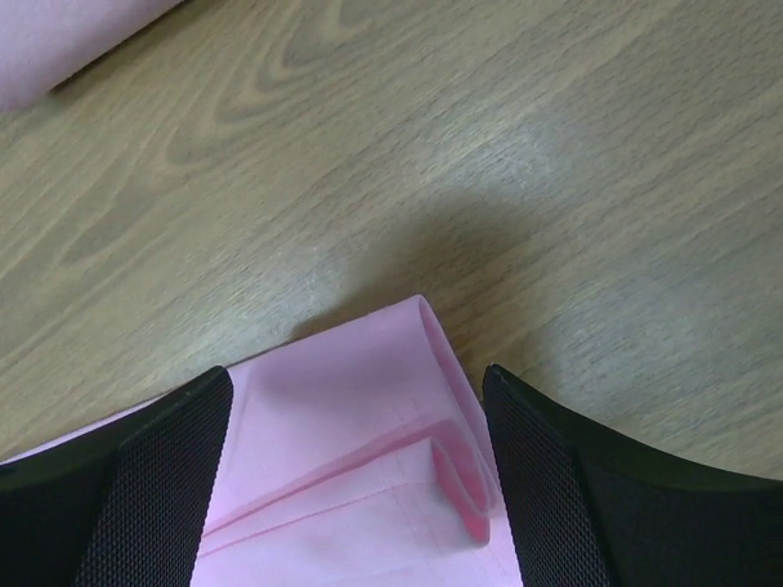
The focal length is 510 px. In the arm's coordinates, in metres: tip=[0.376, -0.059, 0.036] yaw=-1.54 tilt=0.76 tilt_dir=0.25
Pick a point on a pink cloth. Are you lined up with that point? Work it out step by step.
Pink cloth: at (358, 507)
Going straight down, the gripper lands at: (365, 366)
Gap right in the picture ≈ 0.000 m
Gap up in the picture ≈ -0.044 m
Picture right, in the arm's axes = (cos(yaw), sin(yaw)) = (cos(-1.54), sin(-1.54)) = (0.031, -1.000)
Picture up, in the arm's axes = (-sin(yaw), cos(yaw)) = (1.000, 0.031)
Move = gap right × picture right + gap up × picture up = 0.000 × (0.031, -1.000) + (-0.044) × (1.000, 0.031) = (-0.044, -0.001) m
Target = tip + move = (0.376, -0.059) + (-0.044, -0.001) = (0.332, -0.060) m
Distance to move = √((-0.044)² + (-0.001)²) = 0.044 m
Lined up (within 0.02 m)? 0.044 ≥ 0.02, so no
